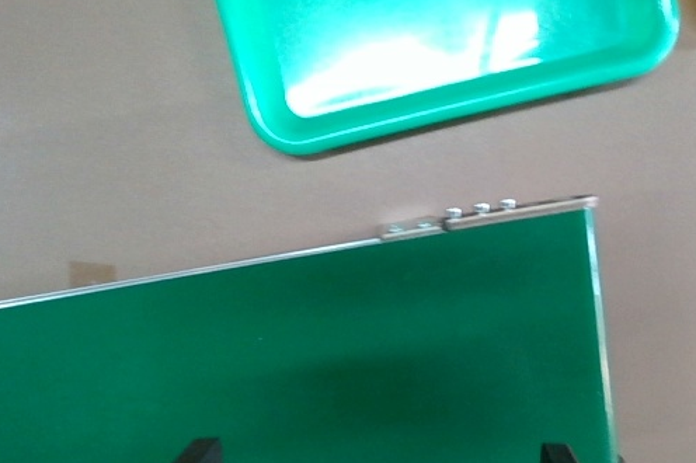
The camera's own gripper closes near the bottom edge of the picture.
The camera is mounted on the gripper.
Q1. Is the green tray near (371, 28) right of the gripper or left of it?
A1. left

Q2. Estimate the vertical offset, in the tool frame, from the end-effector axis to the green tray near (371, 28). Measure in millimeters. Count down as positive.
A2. -179

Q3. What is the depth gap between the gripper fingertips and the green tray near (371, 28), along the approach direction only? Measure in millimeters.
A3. 184

